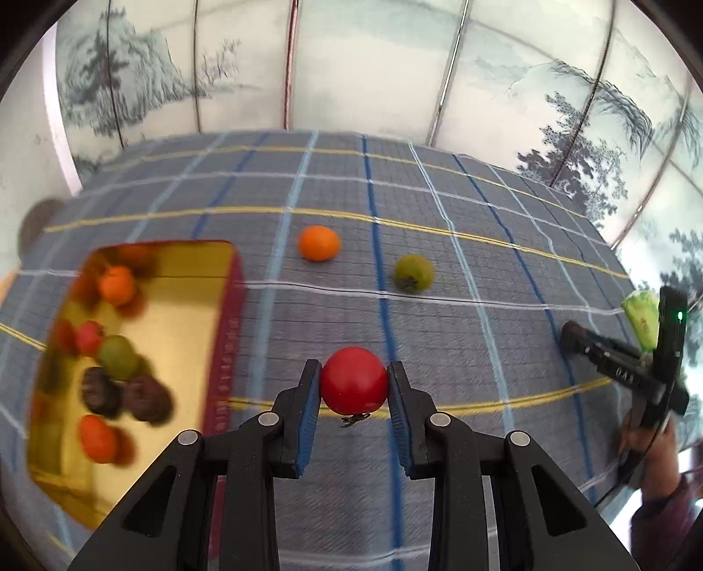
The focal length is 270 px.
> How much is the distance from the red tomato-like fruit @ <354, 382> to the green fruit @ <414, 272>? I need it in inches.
~6.1 in
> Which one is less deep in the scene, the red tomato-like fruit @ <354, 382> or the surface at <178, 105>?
The red tomato-like fruit @ <354, 382>
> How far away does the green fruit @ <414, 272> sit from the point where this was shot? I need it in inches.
~9.3 in
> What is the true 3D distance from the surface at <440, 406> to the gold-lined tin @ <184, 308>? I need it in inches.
~9.1 in
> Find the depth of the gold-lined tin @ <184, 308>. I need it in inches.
~8.2 in
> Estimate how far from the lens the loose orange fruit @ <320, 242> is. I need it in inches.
~9.7 in
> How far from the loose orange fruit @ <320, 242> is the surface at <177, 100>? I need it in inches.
~45.8 in
